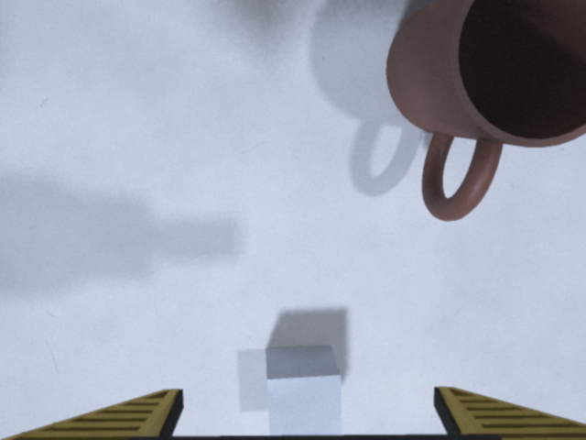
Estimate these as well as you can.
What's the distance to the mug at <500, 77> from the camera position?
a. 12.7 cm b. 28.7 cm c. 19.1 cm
b.
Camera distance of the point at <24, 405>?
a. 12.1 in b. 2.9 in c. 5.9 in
a.
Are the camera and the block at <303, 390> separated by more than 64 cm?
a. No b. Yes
a.
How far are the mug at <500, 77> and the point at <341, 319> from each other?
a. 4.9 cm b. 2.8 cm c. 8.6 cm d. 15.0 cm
d.
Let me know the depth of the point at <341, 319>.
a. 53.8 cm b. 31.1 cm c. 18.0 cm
b.
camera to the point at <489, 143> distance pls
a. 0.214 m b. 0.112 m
a.
